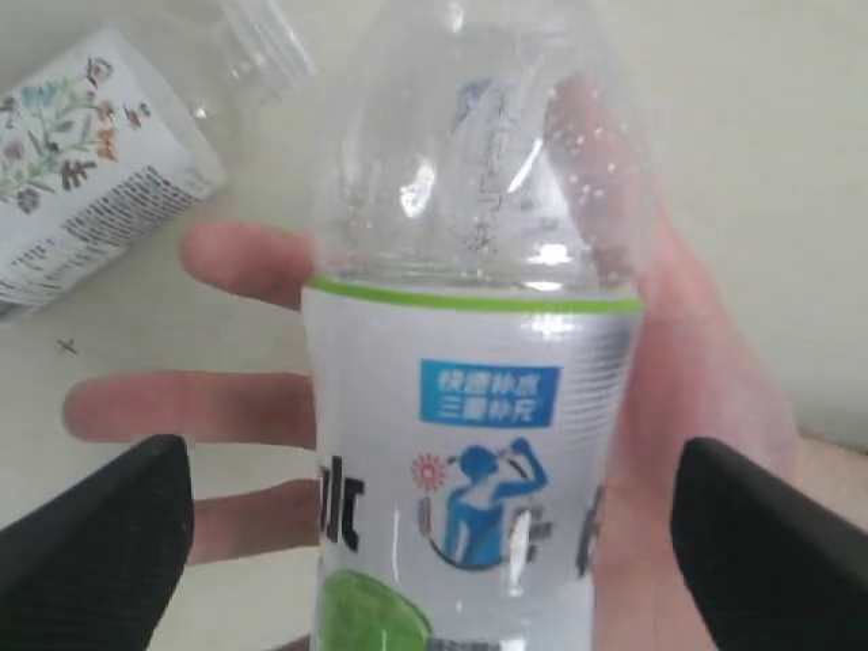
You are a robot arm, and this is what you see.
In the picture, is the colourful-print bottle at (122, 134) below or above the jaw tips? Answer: above
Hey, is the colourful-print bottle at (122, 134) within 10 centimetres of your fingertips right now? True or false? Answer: false
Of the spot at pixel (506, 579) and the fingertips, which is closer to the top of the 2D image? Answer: the fingertips
